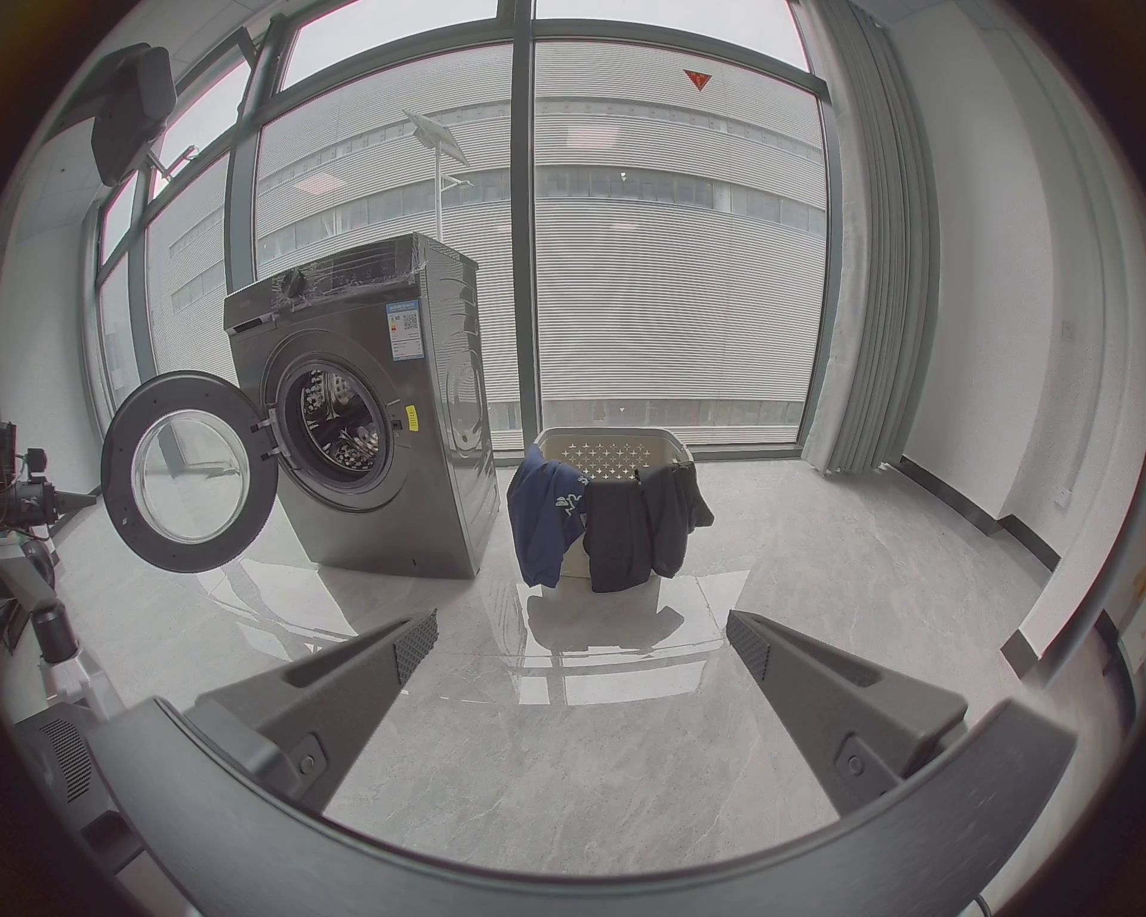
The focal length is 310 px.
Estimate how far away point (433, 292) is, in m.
0.534
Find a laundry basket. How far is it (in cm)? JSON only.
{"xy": [616, 452], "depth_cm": 91.1}
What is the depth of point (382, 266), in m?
0.456
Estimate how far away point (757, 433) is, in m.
1.528
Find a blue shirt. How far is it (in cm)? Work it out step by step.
Pixel: (544, 513)
Edge pixels: (507, 502), (578, 538)
Apparent span = √((578 - 507)² + (538 - 502)²) = 80 px
Real span ≈ 18.4 cm
Distance from the camera = focal length × real span / apparent span = 310 × 18.4 / 80 = 71.3 cm
